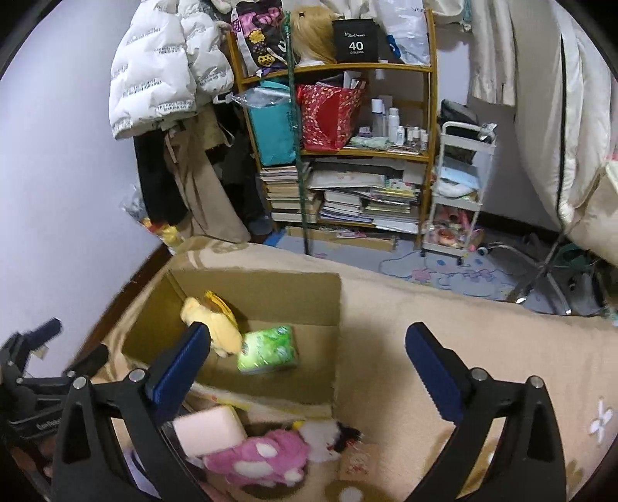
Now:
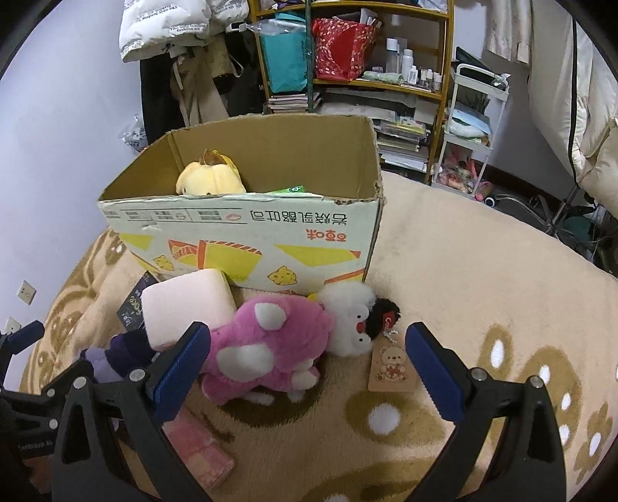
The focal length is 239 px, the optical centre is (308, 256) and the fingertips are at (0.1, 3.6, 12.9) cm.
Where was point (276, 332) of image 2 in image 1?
[271, 458]
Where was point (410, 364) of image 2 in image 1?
[370, 464]
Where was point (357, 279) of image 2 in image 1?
[326, 419]
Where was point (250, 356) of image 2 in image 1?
[256, 467]
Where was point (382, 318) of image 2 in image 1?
[345, 442]
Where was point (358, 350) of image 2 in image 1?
[330, 458]
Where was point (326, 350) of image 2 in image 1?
[307, 461]
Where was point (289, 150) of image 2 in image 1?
[274, 296]
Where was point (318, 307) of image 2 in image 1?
[299, 441]
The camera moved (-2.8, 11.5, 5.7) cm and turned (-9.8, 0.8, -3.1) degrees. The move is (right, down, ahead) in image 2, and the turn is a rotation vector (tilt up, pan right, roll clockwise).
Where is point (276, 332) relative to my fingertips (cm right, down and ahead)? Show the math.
Same point in image 1: (271, 458)
Lens distortion: too large to triangulate
Depth by eye ≈ 13.9 cm
Right of the camera ≈ -2.0 cm
Down from the camera ≈ 4.6 cm
From the fingertips = (right, down, depth) - fingertips = (-2.0, 4.6, 13.9) - (0.1, 3.6, 12.9) = (-2.1, 1.0, 1.0) cm
Between the fingers? maybe
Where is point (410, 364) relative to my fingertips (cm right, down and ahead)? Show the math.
Same point in image 1: (370, 464)
Lens distortion: too large to triangulate
Depth by eye ≈ 17.1 cm
Right of the camera ≈ 8.5 cm
Down from the camera ≈ 9.0 cm
From the fingertips = (right, down, depth) - fingertips = (8.5, 9.0, 17.1) - (0.1, 3.6, 12.9) = (8.4, 5.4, 4.2) cm
Between the fingers? no
